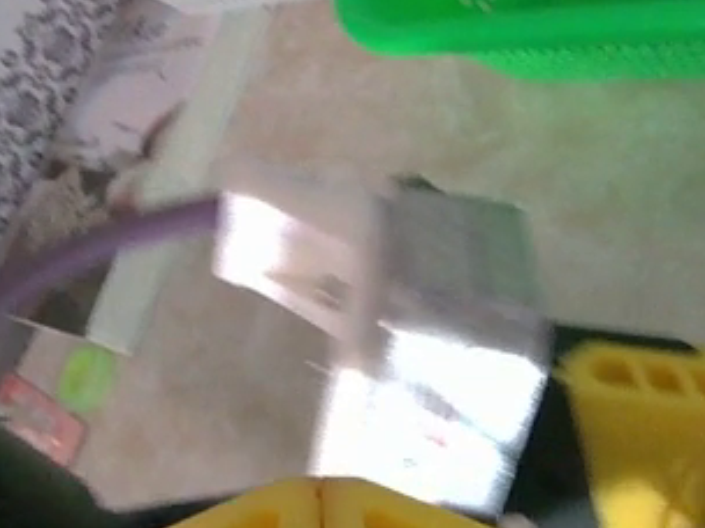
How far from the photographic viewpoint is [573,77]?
417 mm

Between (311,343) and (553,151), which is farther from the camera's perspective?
(311,343)

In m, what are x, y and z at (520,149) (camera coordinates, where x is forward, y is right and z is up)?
(0.436, 0.080, 0.055)

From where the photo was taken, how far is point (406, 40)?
371mm

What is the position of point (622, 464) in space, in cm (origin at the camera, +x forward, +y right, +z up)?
(21.0, 6.0, -4.4)

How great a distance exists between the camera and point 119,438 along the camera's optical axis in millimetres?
561

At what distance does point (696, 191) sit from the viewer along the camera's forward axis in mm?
367

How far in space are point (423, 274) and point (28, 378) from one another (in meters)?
0.582

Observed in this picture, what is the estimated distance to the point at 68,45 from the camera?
721 millimetres

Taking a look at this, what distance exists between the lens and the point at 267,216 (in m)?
0.167

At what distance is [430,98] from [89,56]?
0.363 meters

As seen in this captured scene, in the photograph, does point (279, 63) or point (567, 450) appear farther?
point (279, 63)

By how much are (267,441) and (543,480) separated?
0.277 metres

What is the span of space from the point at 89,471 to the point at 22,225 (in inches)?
8.55

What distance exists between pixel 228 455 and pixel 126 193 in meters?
0.199

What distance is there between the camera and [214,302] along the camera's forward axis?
552mm

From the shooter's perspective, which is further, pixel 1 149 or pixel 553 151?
pixel 1 149

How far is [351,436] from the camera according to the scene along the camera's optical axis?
0.497 ft

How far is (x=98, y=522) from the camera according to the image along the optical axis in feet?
0.583

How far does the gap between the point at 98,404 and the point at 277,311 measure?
0.159 metres

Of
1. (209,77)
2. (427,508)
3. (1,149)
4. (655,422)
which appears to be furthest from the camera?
(1,149)

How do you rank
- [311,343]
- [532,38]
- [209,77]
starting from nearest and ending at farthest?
1. [532,38]
2. [311,343]
3. [209,77]

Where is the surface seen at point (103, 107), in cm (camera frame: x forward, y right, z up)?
(67.4, -18.9, 11.9)
